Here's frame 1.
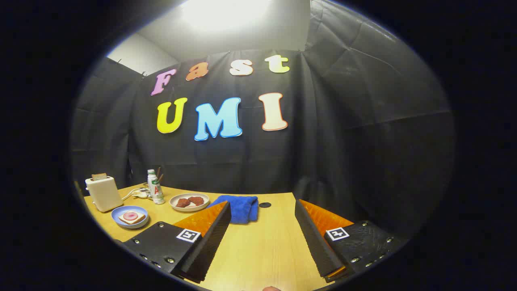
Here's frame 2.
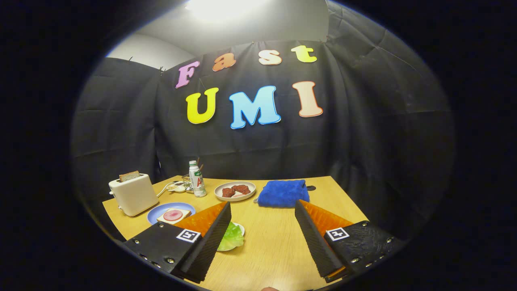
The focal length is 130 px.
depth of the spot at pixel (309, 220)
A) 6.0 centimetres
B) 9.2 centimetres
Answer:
B)
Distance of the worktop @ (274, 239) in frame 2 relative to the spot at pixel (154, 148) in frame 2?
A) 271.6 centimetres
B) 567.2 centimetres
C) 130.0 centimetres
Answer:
C)
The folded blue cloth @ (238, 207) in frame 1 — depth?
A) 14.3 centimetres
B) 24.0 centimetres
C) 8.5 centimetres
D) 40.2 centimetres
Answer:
D)
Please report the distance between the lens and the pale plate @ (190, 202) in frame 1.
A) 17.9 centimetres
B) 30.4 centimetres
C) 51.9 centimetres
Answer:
C)
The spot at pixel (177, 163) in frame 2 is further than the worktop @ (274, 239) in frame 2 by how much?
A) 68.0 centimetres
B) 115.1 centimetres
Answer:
A)
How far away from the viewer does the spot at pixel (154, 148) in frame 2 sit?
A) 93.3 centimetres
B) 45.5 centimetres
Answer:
A)
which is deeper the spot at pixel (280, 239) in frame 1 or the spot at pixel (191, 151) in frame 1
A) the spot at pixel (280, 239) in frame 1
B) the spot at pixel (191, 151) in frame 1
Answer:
B)
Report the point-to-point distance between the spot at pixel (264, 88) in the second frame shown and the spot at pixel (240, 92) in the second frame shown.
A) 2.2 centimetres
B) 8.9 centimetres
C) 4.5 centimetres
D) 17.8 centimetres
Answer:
D)
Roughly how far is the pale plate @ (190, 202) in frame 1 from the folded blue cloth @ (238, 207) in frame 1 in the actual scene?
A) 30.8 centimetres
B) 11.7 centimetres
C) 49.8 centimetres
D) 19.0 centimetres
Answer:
A)
